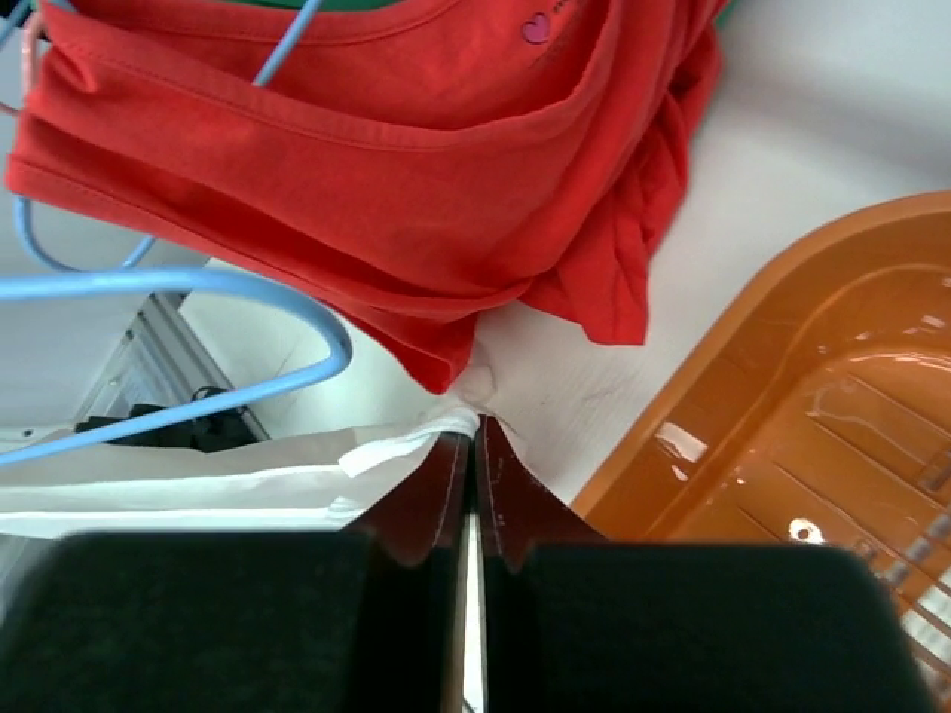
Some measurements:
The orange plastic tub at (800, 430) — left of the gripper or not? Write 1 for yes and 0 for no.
0

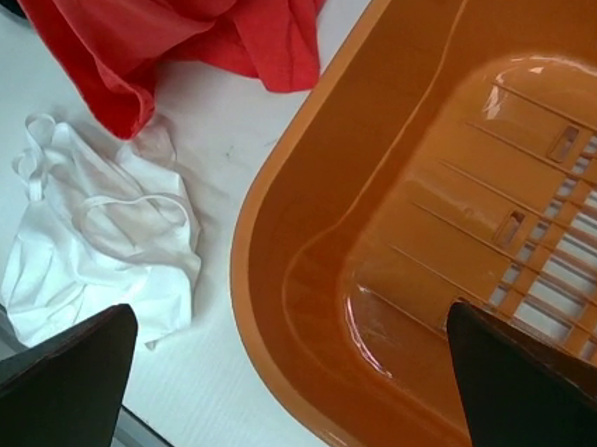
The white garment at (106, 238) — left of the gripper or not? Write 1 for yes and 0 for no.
1

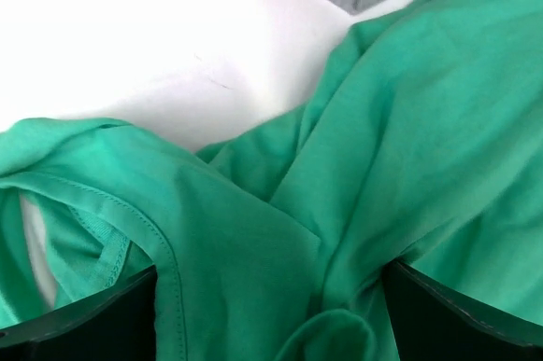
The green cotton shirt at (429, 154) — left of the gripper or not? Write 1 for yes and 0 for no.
0

